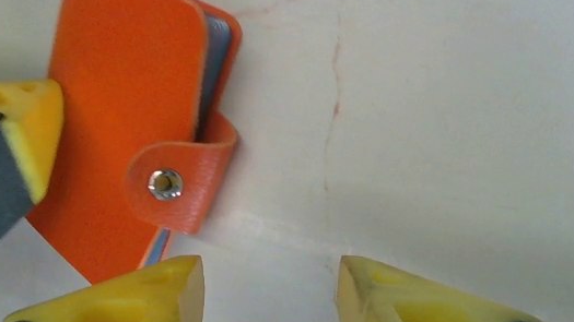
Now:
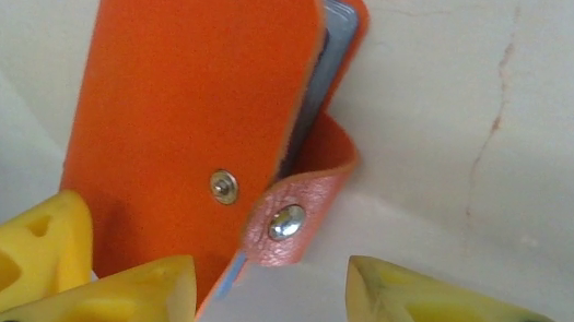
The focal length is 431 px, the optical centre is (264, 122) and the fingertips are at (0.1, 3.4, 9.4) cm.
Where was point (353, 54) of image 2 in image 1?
[233, 60]
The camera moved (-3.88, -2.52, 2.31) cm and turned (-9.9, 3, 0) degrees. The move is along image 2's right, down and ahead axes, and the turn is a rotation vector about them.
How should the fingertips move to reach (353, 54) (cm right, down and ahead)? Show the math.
Match in image 1: (233, 60)
Lens distortion: small
Without the rotation = (233, 60) rotated by (9.9, -3, 0) degrees = (208, -19)
Shift in x = 208 - 353 = -145 px
Pixels from centre = 208 - 264 = -56 px
Depth = (focal length * move right - pixels from centre * move ahead) / shift = (431 * (-3.88) - (-56) * 2.31) / (-145) = (-1672.28 - (-129.36)) / (-145) = -1542.92 / (-145) = 10.6 cm
Right of the camera = (x - centre x) * depth / focal length = (353 - 264) * 10.6 / 431 = 2.2 cm
Down from the camera = (y - centre y) * depth / focal length = (54 - 122) * 10.6 / 431 = -1.7 cm
Offset = (right, down, depth) - fingertips = (2.2, -1.7, 10.6) - (0.1, 3.4, 9.4) = (2.1, -5.1, 1.2) cm
If I closed now, would that point be between the fingertips? no
